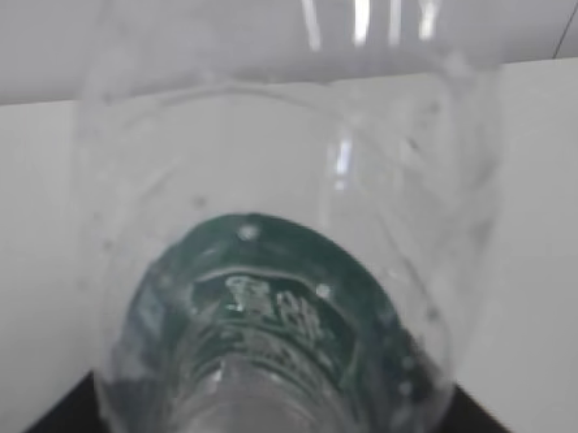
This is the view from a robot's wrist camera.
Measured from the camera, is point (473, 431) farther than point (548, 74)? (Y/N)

N

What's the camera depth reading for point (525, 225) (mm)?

It's 285 mm away.

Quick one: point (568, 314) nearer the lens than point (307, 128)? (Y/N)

Y

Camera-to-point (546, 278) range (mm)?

Looks like 258 mm.

